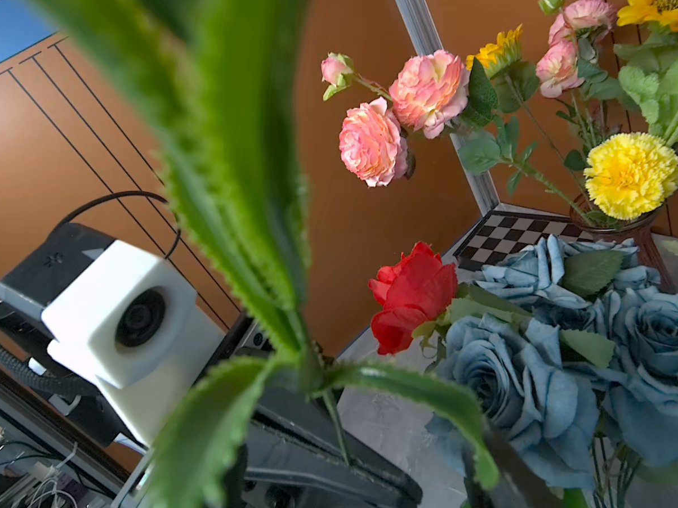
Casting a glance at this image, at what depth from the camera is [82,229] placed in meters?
0.136

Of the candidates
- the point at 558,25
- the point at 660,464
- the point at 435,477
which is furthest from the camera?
the point at 435,477

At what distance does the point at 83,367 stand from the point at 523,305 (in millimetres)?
248

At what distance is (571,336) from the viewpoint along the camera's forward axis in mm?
209

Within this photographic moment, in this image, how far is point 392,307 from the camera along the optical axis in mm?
292

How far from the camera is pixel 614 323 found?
0.795ft

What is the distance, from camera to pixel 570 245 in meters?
0.292

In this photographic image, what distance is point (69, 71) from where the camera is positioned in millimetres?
593

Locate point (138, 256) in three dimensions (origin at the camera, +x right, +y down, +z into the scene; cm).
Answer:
(-7.0, 0.0, 13.5)

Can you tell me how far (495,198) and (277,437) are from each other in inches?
38.53

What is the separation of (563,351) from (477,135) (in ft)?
0.734

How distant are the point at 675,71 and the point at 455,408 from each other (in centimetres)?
38.4

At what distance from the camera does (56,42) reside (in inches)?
22.71

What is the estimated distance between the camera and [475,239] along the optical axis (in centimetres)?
86.2

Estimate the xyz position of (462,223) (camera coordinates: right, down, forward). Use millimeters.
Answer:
(333, -82, 1007)

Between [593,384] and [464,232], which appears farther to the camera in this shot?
[464,232]

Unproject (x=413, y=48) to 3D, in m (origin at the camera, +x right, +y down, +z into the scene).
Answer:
(0.170, -0.442, 0.828)

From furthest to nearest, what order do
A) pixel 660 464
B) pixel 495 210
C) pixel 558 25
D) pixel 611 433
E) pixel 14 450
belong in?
pixel 495 210
pixel 14 450
pixel 558 25
pixel 611 433
pixel 660 464

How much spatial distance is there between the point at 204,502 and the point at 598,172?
38.6 centimetres

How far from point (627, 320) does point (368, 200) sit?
0.661 meters

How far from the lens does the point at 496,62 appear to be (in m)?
0.483

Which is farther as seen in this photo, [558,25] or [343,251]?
[343,251]

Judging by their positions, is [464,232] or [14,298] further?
[464,232]
